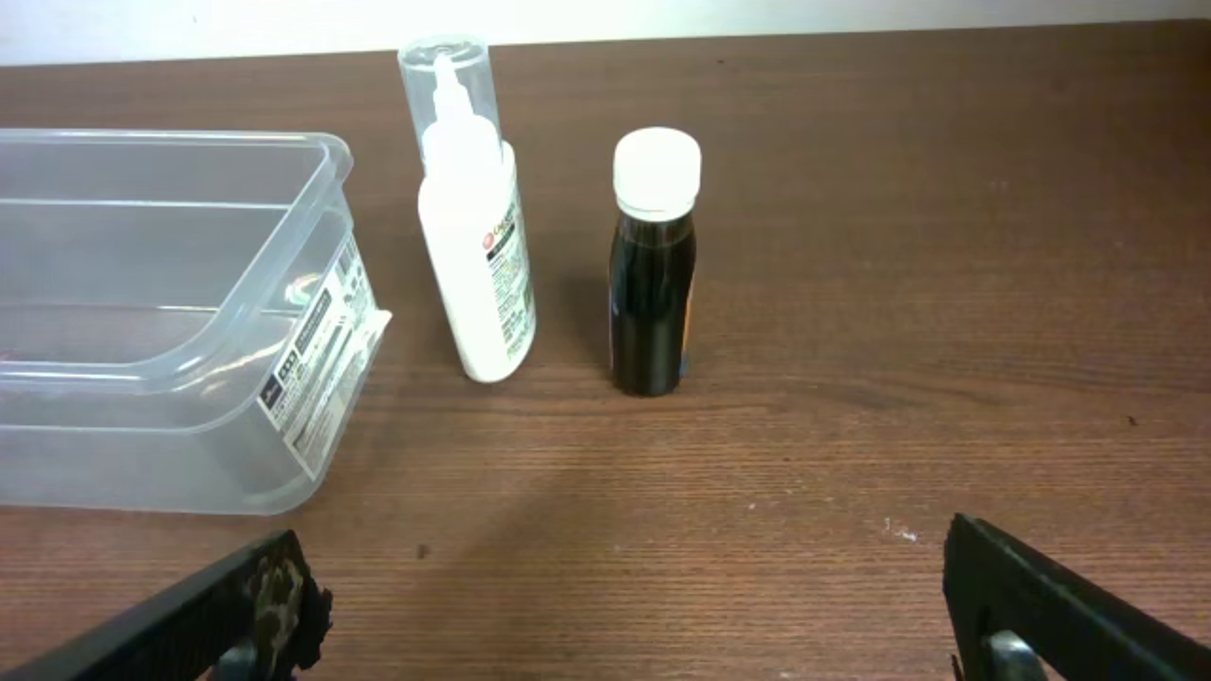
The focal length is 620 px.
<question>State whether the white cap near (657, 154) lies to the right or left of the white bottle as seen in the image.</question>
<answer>right</answer>
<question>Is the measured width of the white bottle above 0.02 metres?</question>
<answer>yes</answer>
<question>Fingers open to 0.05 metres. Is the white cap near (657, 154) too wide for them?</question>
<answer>no</answer>
